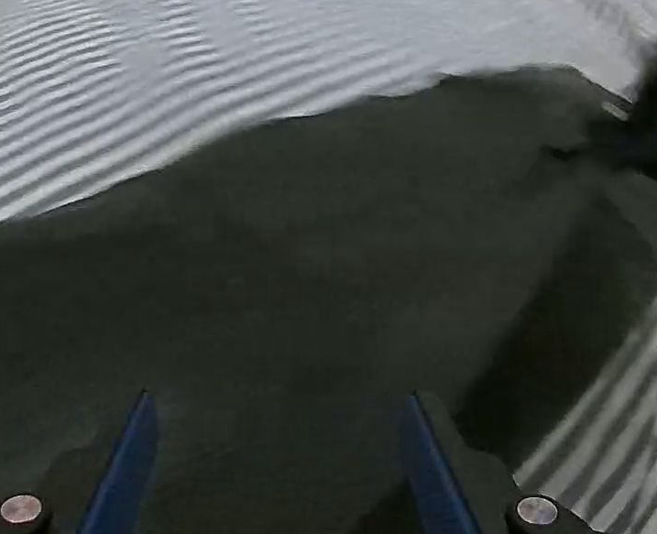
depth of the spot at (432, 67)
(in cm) roughly 40.3 cm
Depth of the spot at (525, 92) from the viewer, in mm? roughly 392 mm
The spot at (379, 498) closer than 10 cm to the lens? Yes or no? no
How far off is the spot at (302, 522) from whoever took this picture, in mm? roughly 192 mm
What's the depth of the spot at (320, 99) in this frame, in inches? roughly 14.2 in
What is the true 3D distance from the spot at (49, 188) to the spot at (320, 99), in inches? roughly 7.1 in
